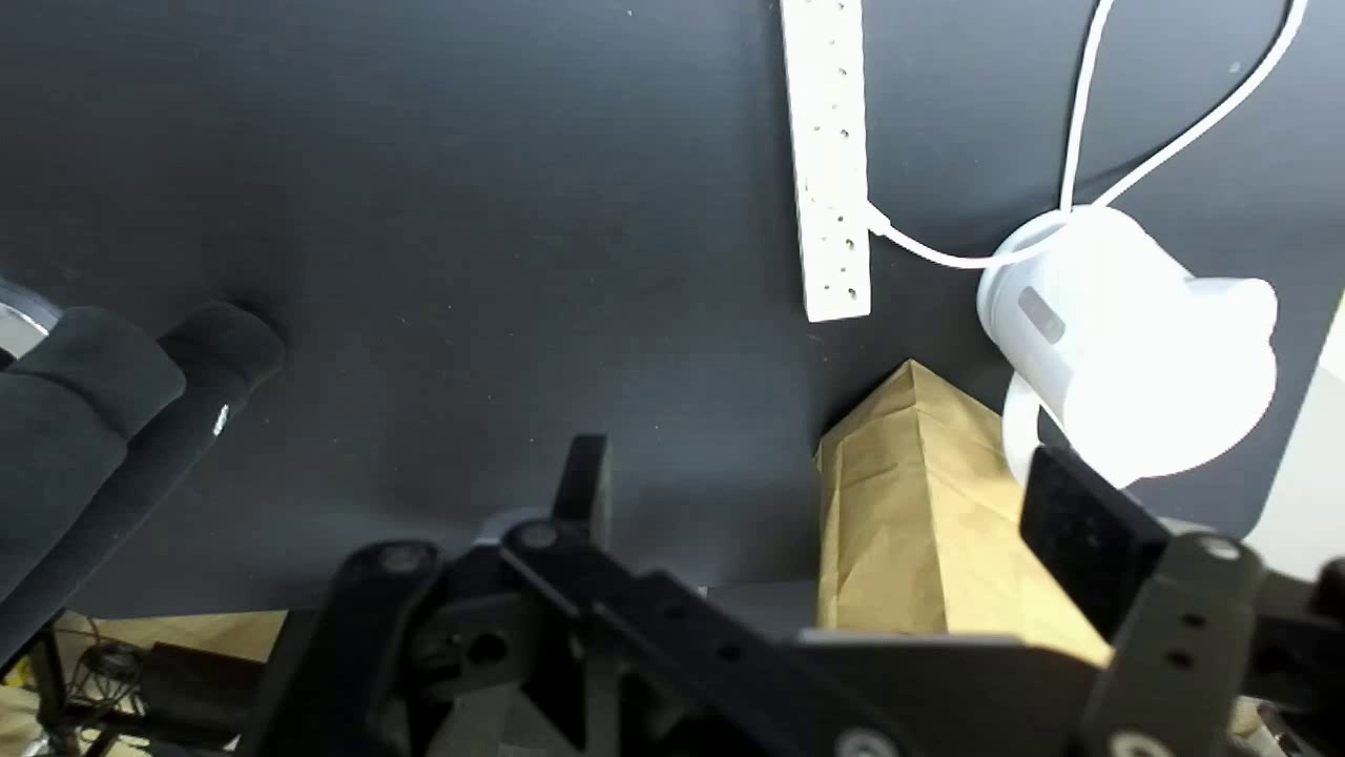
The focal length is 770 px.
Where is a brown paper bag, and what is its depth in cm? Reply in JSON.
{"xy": [931, 569], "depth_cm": 48.8}
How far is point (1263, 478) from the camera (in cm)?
74.0
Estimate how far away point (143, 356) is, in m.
0.475
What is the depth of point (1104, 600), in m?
0.132
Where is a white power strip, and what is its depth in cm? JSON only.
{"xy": [828, 243], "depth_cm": 60.0}
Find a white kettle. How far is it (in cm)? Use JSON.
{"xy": [1132, 340], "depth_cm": 47.3}
